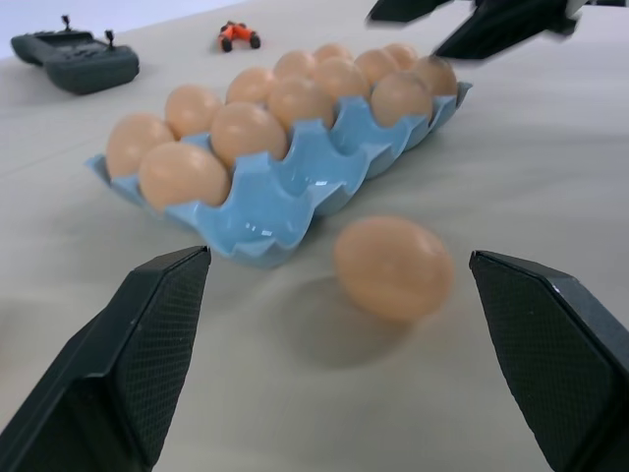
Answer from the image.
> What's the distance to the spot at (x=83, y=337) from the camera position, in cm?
About 6.1cm.
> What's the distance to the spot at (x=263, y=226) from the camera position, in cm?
About 20.5cm.
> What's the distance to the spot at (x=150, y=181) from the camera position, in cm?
About 18.6cm.
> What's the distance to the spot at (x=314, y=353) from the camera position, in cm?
About 15.3cm.
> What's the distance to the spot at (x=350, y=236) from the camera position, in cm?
About 16.0cm.
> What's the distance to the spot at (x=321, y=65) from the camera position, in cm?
About 27.4cm.
